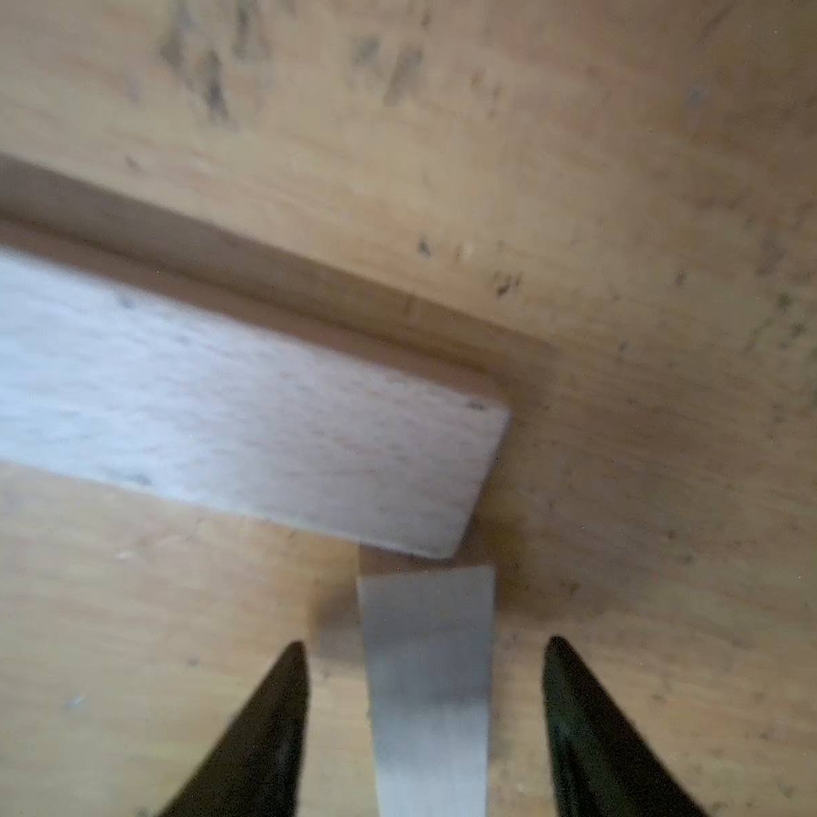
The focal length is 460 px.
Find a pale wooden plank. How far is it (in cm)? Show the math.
Pixel: (28, 350)
Endpoints: (123, 484), (171, 275)
Span in the image = √((171 − 123)² + (484 − 275)²) = 214 px
True span ≈ 3.0 cm
Depth = focal length × true span / span in the image = 460 × 3.0 / 214 = 6.4 cm
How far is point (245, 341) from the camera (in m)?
0.064
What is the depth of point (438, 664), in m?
0.083
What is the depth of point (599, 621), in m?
0.103
